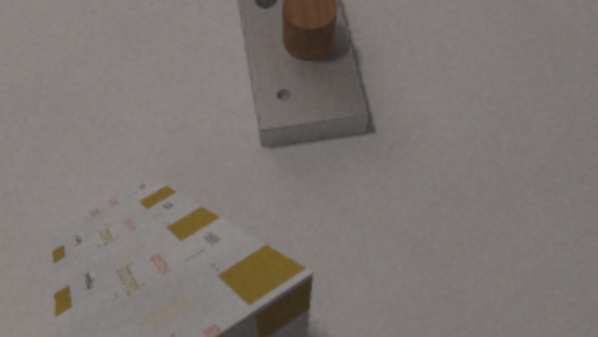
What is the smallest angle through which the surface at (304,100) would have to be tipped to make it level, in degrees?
0
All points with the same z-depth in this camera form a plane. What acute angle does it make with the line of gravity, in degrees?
64
